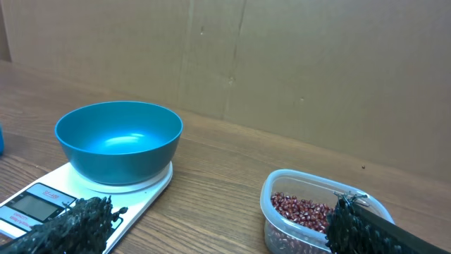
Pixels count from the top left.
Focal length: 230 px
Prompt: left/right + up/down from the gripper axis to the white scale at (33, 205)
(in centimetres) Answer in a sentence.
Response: In the gripper's frame, pointing the fingers straight at the white scale at (33, 205) calls for a shift of 23.4 centimetres to the left and 13.3 centimetres down.

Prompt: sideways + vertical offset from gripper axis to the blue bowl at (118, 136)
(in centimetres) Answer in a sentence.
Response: In the tool frame, pointing the fingers straight at the blue bowl at (118, 136) calls for a shift of 18.5 centimetres to the left and 11.0 centimetres down.

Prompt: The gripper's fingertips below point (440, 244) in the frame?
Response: No.

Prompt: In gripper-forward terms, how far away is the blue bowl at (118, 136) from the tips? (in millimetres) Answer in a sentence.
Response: Along where the gripper points, the separation between its tips and the blue bowl at (118, 136) is 279 millimetres.

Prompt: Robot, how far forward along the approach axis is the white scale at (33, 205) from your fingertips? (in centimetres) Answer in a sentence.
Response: The axial distance from the jaws to the white scale at (33, 205) is 13.8 centimetres.

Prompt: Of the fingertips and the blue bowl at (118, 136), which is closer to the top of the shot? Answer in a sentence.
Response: The blue bowl at (118, 136) is closer to the top edge than the fingertips.

